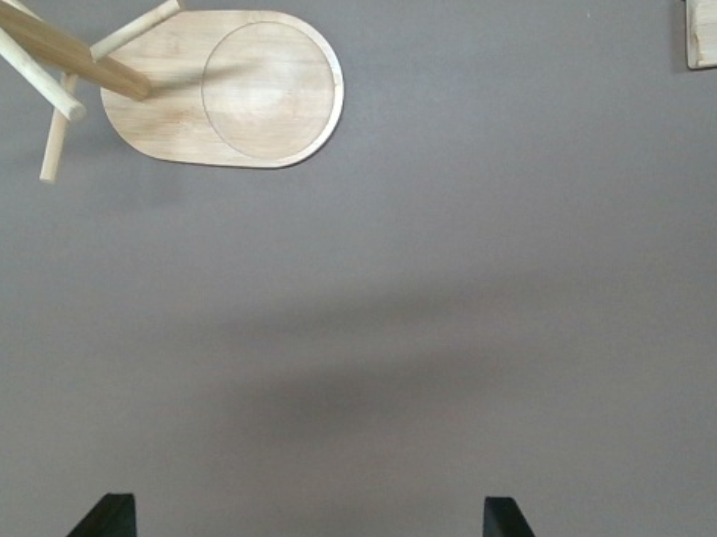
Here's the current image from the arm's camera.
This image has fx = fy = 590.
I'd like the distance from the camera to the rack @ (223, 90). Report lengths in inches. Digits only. 20.9
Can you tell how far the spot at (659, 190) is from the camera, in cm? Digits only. 55.5
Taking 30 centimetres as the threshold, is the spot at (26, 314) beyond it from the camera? Yes
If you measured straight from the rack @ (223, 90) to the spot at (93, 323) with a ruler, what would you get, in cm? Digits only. 25.6
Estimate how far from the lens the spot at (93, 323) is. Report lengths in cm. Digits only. 56.7
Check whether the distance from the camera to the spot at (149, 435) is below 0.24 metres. No
